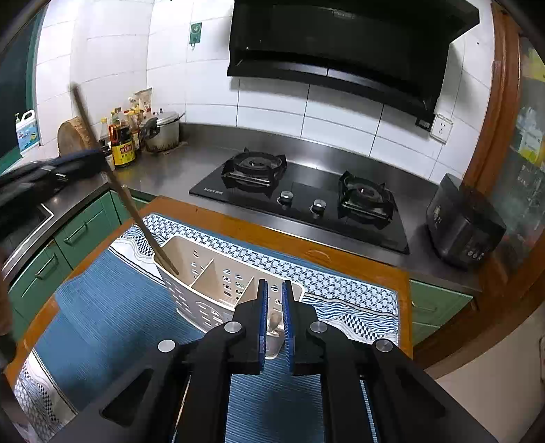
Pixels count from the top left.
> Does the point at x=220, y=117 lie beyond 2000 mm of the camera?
Nope
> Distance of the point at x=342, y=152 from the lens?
Around 885 mm
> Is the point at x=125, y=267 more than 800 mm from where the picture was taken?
Nope
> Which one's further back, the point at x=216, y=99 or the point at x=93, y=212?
The point at x=216, y=99
